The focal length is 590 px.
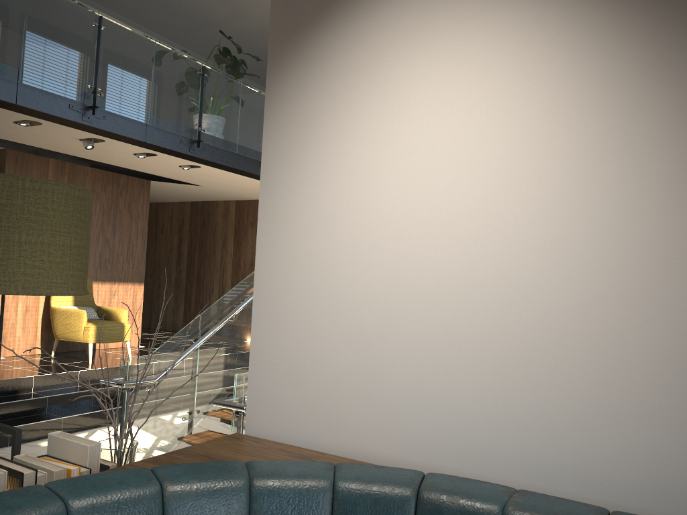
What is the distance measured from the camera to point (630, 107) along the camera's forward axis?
121 cm

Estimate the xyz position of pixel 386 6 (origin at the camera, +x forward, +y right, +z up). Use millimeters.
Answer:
(1510, 108, 658)

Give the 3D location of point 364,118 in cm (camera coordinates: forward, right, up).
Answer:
(152, 5, 38)

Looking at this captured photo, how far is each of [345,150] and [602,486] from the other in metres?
0.97

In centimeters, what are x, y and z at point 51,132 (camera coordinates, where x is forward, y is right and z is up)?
(659, -323, 148)

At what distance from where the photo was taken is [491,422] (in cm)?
132

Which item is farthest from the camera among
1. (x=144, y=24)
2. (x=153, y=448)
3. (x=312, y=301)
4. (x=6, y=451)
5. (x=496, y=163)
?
(x=144, y=24)

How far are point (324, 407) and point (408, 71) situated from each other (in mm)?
876

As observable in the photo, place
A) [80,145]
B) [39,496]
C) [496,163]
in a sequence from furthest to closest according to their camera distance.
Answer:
[80,145] > [496,163] > [39,496]

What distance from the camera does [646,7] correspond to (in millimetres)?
1206

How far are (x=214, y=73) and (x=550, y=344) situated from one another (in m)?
7.14

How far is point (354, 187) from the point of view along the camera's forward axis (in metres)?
1.53

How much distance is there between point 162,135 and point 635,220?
651cm

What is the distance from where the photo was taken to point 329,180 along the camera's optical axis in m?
1.57

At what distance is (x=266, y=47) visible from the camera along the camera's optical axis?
11.8m

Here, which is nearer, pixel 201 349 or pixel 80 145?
pixel 201 349

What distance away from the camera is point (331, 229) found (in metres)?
1.56

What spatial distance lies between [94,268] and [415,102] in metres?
8.35

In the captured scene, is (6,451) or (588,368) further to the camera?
(6,451)

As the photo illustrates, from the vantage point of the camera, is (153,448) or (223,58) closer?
(153,448)

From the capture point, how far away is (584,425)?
48.2 inches

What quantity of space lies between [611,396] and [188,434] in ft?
15.1

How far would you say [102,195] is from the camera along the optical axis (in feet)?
29.2
